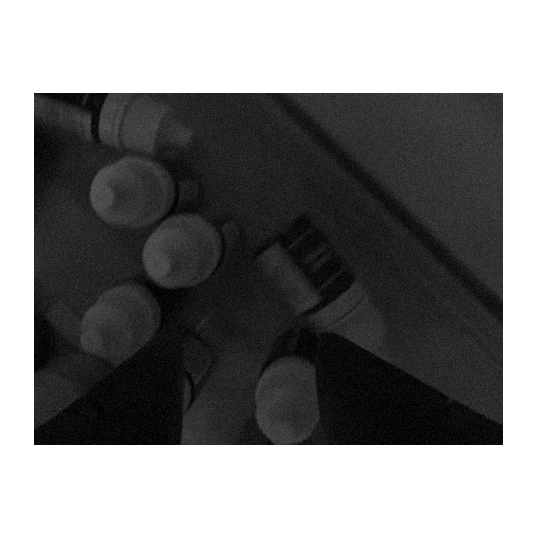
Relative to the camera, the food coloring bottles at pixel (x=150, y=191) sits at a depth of 13 cm.
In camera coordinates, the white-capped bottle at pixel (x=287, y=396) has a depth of 13 cm.
